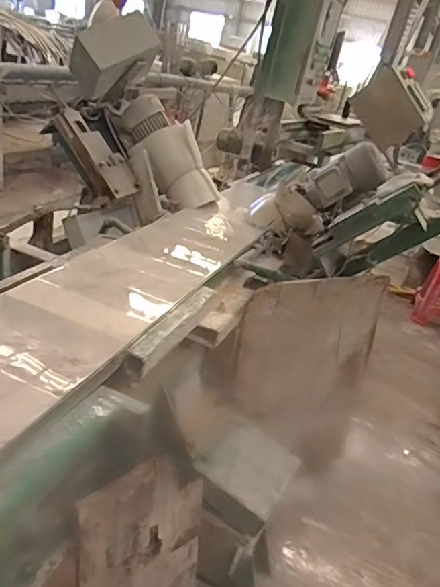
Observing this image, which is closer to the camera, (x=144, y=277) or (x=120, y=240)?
(x=144, y=277)

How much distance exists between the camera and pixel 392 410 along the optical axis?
206.6 centimetres

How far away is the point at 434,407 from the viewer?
7.267 feet

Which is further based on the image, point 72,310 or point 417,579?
point 417,579

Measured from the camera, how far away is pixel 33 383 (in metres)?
0.763

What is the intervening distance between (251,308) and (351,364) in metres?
0.480

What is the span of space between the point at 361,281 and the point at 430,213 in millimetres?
265

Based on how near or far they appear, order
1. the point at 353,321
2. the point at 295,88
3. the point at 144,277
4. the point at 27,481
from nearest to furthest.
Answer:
the point at 27,481 < the point at 144,277 < the point at 353,321 < the point at 295,88

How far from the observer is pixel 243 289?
4.557ft

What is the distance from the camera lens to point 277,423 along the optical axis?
1.552 metres

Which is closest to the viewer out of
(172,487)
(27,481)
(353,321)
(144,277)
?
(27,481)

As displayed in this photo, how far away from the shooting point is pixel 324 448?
165.5 centimetres

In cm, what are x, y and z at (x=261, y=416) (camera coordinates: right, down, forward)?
(13.1, 38.9, 150.7)

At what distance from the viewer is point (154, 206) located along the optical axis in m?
1.676

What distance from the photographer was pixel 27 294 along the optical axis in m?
1.008

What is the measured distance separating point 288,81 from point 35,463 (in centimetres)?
191.2

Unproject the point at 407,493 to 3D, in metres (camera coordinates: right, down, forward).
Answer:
(0.672, 0.717, 1.699)

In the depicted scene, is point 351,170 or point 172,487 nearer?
point 172,487

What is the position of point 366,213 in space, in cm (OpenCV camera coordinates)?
(39.4, -21.4, 131.6)

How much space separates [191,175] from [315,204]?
1.458 ft

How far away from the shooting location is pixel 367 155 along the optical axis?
4.717 feet

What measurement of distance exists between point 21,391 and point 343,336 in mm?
1070

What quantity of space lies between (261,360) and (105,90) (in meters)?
0.991
